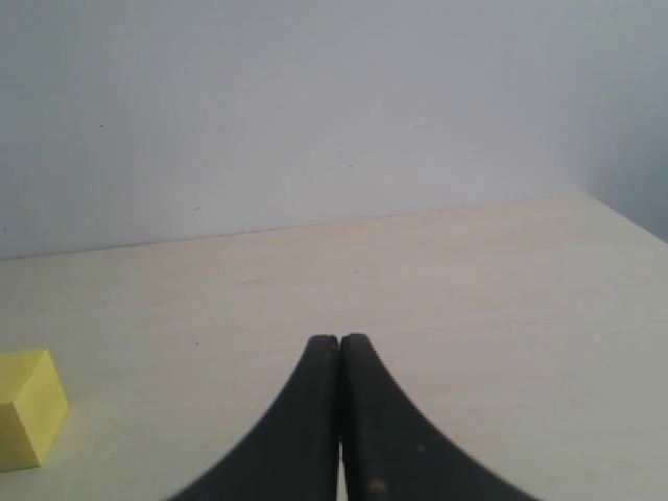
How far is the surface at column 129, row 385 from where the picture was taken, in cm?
41.7 cm.
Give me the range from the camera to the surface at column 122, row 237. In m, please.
0.682 m.
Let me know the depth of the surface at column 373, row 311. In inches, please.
19.0 in.
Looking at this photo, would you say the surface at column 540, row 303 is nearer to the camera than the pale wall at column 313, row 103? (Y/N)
Y.
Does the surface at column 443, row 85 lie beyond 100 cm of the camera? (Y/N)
N.
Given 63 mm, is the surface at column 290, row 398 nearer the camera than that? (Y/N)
N.
